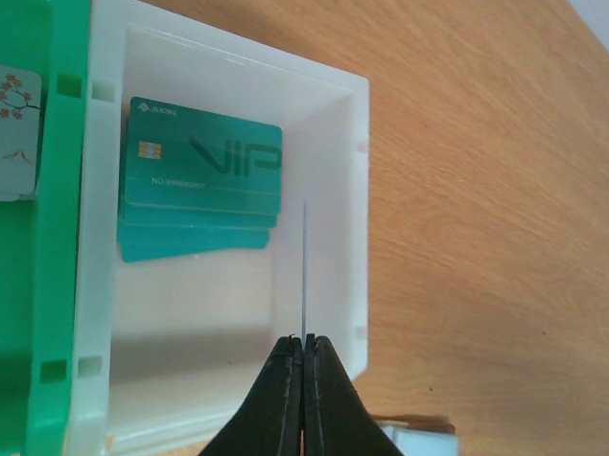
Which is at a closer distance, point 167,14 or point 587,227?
point 167,14

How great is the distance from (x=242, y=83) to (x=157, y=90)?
0.139 ft

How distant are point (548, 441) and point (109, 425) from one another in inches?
17.90

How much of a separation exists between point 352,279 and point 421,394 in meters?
0.188

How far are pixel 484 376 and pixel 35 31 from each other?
0.416 meters

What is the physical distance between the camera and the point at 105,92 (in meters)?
0.122

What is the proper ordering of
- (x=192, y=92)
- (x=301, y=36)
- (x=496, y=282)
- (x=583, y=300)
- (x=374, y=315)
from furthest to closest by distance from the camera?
(x=583, y=300) → (x=496, y=282) → (x=374, y=315) → (x=301, y=36) → (x=192, y=92)

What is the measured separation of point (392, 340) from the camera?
293 mm

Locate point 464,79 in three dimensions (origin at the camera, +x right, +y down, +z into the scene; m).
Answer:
(0.152, -0.141, 0.355)

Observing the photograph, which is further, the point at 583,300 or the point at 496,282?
the point at 583,300

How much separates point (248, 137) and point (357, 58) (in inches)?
4.96

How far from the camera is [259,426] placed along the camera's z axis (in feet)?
0.184

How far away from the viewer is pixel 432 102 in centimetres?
32.9

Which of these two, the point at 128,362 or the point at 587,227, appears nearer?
the point at 128,362

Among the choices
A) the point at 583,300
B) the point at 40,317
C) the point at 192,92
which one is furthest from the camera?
the point at 583,300

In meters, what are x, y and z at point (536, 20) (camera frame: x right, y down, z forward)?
(0.270, -0.241, 0.433)

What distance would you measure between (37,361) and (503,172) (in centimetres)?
40.5

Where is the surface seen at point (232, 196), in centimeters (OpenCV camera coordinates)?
(-4.0, -1.7, 21.0)

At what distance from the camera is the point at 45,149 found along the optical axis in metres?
0.113

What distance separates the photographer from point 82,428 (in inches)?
4.61

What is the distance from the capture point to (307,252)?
0.660ft

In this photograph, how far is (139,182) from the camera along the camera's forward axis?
18.4 cm

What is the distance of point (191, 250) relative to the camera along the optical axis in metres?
0.208
